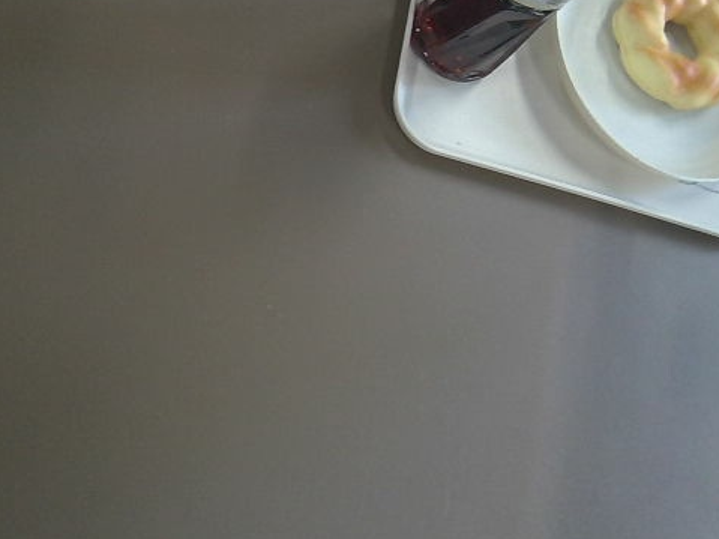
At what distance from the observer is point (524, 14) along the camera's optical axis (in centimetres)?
39.1

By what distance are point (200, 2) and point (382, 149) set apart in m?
0.144

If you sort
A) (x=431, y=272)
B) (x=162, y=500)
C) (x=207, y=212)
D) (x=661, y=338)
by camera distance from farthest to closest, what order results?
(x=661, y=338), (x=431, y=272), (x=207, y=212), (x=162, y=500)

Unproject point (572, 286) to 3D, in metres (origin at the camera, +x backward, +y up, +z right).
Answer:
(-0.460, -0.011, 0.138)

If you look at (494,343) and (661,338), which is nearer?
(494,343)

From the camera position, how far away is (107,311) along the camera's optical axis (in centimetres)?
38.5

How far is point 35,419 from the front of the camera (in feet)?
1.209

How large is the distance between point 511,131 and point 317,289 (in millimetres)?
168

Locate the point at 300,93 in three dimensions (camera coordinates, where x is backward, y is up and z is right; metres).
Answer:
(-0.431, 0.109, -0.036)

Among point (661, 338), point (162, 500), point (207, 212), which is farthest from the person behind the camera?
point (661, 338)

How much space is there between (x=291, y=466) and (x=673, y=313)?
27.2 centimetres

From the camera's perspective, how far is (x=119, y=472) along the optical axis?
376 millimetres

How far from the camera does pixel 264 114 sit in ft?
1.388

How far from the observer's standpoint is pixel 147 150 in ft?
1.319

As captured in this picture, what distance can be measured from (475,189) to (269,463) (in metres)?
0.211

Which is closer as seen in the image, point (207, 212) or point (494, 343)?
point (207, 212)

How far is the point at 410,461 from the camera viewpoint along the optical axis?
0.417 m

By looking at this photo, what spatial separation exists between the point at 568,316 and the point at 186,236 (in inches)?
9.66

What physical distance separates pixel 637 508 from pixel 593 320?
0.119 m

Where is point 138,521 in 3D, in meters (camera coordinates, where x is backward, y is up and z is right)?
(-0.375, -0.136, -0.119)

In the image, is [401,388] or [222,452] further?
[401,388]

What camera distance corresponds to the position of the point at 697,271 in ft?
1.595

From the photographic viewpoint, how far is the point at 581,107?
47.1cm
